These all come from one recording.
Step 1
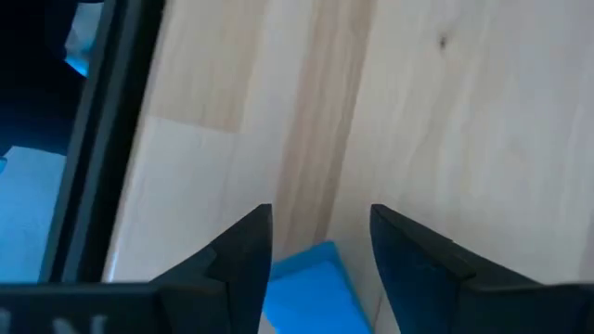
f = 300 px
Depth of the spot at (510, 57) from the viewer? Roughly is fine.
Around 11 centimeters.
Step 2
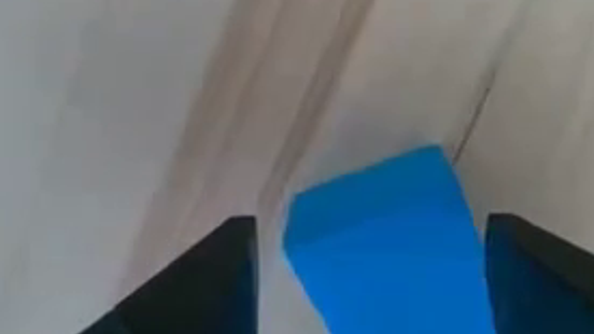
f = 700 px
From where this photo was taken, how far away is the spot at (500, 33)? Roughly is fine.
Around 12 centimeters.
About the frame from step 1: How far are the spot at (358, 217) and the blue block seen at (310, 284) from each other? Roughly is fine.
Around 3 centimeters.
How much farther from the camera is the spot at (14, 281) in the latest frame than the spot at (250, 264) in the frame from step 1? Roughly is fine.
7 centimeters.
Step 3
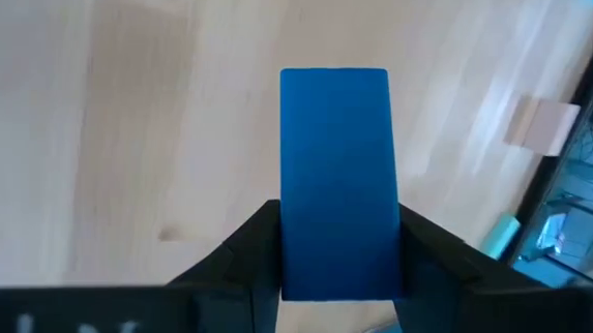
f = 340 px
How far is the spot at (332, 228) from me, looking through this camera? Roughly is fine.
Around 8 centimeters.
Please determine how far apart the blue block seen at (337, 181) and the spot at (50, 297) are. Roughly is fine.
Around 6 centimeters.
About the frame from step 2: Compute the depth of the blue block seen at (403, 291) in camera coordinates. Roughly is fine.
Around 11 centimeters.
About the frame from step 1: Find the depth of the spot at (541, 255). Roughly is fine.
Around 11 centimeters.
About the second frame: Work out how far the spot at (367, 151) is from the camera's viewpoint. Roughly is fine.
Around 13 centimeters.
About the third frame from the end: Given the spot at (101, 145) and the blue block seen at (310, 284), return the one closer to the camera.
The blue block seen at (310, 284).
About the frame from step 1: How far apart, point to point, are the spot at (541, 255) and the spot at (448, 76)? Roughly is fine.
Around 7 centimeters.
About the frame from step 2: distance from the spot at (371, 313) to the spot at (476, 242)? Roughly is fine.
Around 2 centimeters.
